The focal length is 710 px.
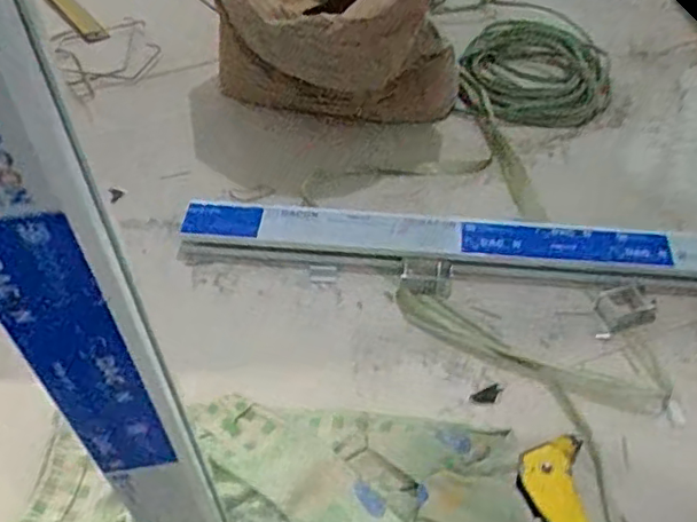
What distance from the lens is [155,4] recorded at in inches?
47.55

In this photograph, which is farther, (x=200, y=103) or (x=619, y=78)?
(x=200, y=103)

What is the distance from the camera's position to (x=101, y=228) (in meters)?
0.303

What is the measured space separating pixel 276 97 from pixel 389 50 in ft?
0.722

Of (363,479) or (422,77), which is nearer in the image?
(363,479)

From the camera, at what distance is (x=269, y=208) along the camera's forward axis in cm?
86.8

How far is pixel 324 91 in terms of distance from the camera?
102.2 centimetres

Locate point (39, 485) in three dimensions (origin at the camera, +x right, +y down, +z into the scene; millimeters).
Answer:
(-287, 209, 655)

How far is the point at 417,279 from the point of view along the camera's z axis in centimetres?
81.9

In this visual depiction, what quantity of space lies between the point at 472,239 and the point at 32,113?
62.6 centimetres

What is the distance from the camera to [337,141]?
1.136m

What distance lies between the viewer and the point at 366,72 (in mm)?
968

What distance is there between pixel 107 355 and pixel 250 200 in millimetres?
553

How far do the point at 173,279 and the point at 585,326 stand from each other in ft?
1.551

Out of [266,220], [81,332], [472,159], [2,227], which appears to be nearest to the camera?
[2,227]

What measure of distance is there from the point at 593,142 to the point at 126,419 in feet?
2.596

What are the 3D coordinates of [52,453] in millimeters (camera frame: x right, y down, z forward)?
(-283, 184, 674)

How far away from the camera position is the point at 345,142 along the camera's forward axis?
1132 millimetres

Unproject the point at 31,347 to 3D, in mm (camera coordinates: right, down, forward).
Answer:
(-153, 42, 342)

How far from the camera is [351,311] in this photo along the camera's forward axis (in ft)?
2.661

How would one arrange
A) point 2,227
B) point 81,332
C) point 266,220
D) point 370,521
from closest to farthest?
point 2,227, point 81,332, point 370,521, point 266,220

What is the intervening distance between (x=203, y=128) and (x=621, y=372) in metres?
0.771

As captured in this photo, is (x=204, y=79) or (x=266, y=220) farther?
(x=204, y=79)
